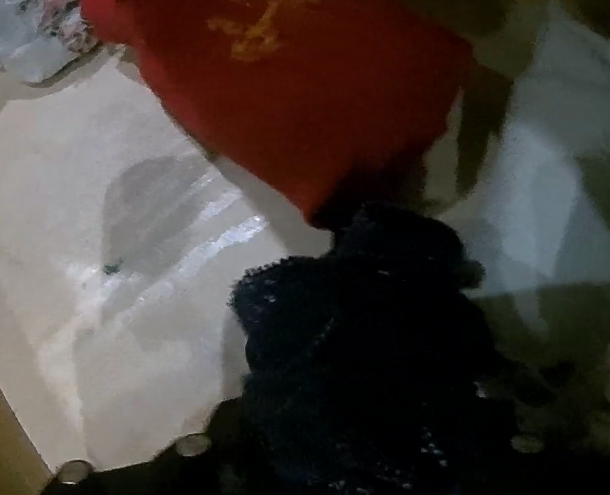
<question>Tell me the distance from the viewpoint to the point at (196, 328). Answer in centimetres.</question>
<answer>15.3 centimetres</answer>
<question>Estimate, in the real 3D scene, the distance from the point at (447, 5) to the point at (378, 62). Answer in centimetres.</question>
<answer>8.8 centimetres</answer>
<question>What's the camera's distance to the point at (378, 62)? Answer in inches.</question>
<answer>4.4 inches</answer>
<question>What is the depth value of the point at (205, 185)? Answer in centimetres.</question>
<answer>15.9 centimetres</answer>
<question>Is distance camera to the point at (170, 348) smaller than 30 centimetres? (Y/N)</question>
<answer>Y</answer>
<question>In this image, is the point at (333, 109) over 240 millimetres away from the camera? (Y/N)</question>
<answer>N</answer>
